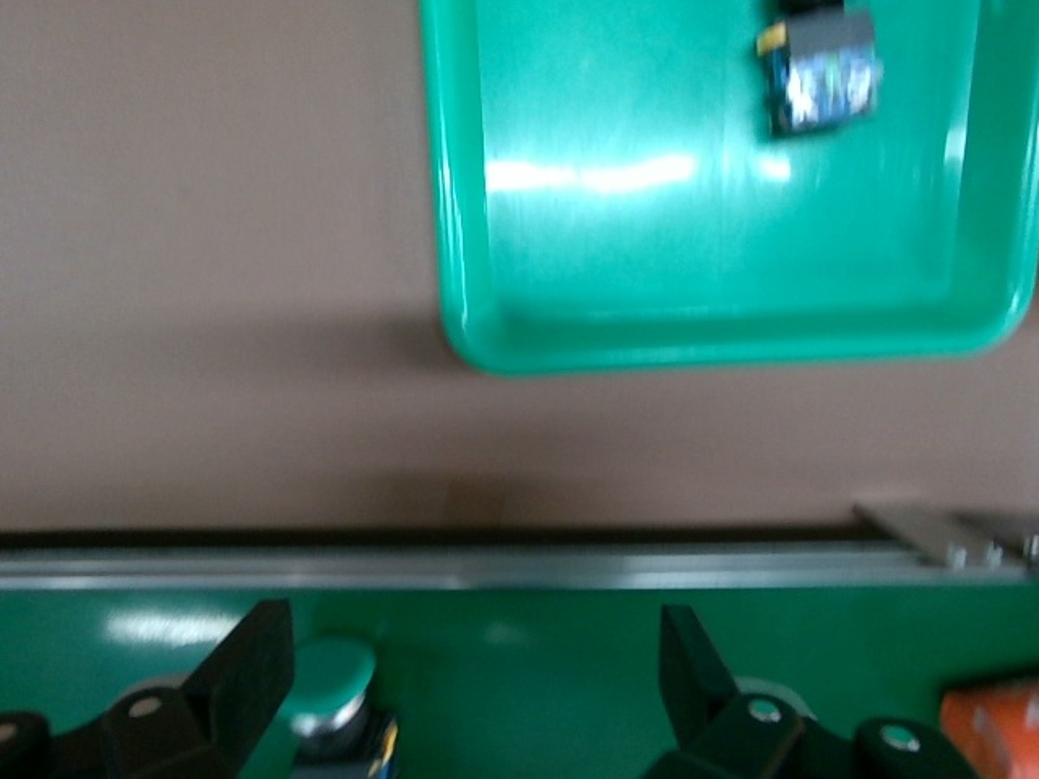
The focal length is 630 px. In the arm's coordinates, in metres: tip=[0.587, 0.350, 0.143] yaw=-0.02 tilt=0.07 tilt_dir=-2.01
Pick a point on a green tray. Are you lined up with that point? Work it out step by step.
Green tray: pixel (629, 226)
Spot straight below the gripper: (507, 459)
Error right in the picture ≈ 0.058 m
Error up in the picture ≈ 0.110 m
Picture right, in the arm's axes = (cos(yaw), sin(yaw)) = (cos(-0.02), sin(-0.02)) = (1.000, -0.020)
Picture up, in the arm's axes = (-sin(yaw), cos(yaw)) = (0.020, 1.000)
Move = error right × picture right + error up × picture up = 0.058 × (1.000, -0.020) + 0.110 × (0.020, 1.000) = (0.060, 0.109) m
Target = tip + move = (0.587, 0.350) + (0.060, 0.109) = (0.647, 0.459) m
Distance to move = √(0.060² + 0.109²) = 0.124 m
Lined up (within 0.02 m)? 0.124 ≥ 0.02, so no
